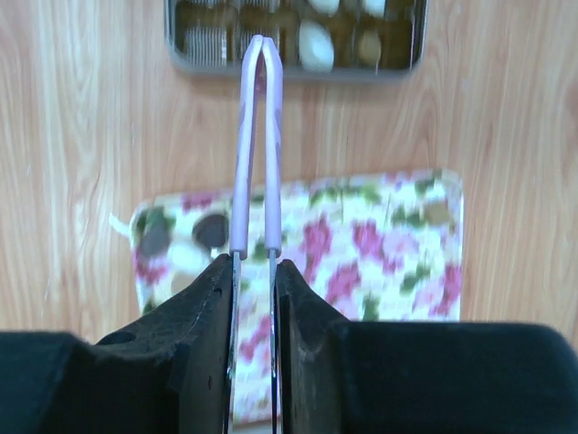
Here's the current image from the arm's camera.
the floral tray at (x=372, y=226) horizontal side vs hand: Right
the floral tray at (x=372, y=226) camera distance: 361 mm
